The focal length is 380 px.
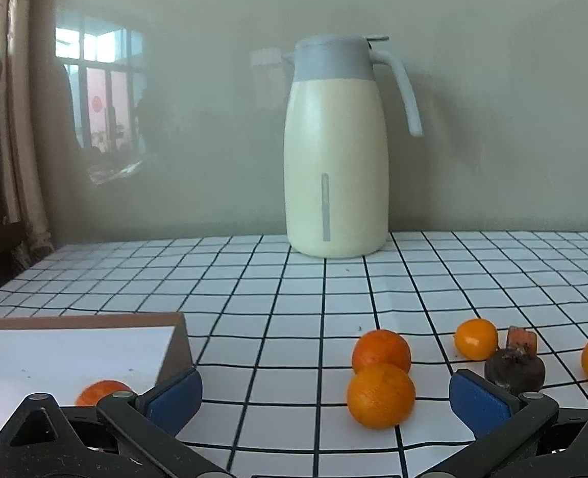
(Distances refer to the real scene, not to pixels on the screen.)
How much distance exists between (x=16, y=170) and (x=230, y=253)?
46.7 cm

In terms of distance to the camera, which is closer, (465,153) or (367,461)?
(367,461)

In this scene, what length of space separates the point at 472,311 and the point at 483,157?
0.317m

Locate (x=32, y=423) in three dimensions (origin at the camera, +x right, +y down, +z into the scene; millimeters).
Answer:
(-67, 43, 71)

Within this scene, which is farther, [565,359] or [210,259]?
[210,259]

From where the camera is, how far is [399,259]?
0.449 m

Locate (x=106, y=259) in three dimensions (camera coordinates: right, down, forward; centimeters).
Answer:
(-27.7, 2.4, 51.5)

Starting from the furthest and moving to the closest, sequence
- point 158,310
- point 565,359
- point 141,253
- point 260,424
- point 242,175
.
point 242,175 → point 141,253 → point 158,310 → point 565,359 → point 260,424

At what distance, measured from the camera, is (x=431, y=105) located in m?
0.520

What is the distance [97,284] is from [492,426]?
458mm

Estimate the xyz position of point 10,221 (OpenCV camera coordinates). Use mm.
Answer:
(-537, -50, 574)

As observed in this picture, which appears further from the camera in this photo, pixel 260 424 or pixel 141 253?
pixel 141 253

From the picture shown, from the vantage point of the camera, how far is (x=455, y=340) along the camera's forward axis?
0.253m

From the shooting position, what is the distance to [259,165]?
57.2 centimetres

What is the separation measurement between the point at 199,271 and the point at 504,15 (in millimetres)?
592

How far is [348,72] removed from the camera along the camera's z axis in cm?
40.5

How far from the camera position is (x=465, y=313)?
12.40 inches

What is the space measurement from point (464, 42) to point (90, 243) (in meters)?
0.687

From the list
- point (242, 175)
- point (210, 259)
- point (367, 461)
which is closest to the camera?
point (367, 461)

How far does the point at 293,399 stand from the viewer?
0.758 ft

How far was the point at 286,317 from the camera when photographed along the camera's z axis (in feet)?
1.093

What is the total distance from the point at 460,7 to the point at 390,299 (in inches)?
18.23

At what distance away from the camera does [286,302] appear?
362 millimetres
